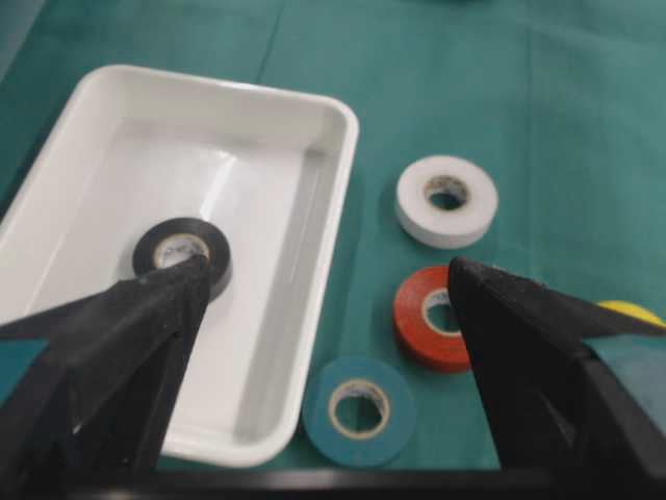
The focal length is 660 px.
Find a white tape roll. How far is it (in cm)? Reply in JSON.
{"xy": [452, 226], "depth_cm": 48.1}
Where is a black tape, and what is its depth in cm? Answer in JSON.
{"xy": [174, 240], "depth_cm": 46.0}
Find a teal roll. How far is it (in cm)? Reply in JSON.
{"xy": [350, 377], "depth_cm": 41.4}
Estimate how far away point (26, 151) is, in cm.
52.8
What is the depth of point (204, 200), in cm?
50.7
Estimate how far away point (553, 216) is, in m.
0.511
